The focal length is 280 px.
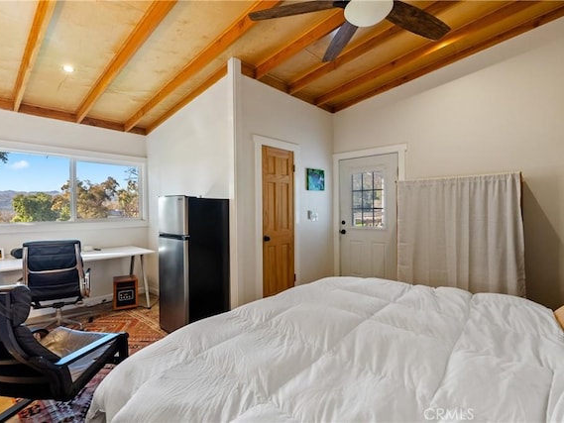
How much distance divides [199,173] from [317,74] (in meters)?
1.90

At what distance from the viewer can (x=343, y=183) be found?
4.40 m

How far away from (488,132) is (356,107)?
1.72m

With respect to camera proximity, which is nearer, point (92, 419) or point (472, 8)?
point (92, 419)

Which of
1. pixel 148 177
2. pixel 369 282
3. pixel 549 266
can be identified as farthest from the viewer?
pixel 148 177

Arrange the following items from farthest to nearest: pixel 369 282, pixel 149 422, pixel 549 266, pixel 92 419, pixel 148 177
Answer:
pixel 148 177 > pixel 549 266 > pixel 369 282 > pixel 92 419 > pixel 149 422

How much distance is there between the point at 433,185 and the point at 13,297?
3.71m

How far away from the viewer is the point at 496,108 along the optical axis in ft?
10.3

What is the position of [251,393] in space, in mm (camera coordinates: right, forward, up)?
(-111, 1026, -658)

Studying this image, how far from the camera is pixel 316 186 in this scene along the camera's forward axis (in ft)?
13.7

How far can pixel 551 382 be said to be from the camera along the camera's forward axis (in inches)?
40.4

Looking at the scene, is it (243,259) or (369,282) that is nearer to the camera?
(369,282)

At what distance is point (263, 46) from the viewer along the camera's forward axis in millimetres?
2892

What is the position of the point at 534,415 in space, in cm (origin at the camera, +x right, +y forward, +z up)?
(78, 89, -63)

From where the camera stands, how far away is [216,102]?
3325 mm

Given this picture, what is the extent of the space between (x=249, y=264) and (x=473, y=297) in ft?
7.03

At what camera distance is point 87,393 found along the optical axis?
78.4 inches

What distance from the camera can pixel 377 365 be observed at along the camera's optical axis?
3.88 feet

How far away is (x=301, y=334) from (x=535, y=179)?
121 inches

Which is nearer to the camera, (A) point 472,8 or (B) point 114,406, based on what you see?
(B) point 114,406

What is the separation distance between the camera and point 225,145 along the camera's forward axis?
10.7ft

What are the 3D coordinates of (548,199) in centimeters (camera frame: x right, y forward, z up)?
(267, 289, 12)

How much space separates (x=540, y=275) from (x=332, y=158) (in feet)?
9.27
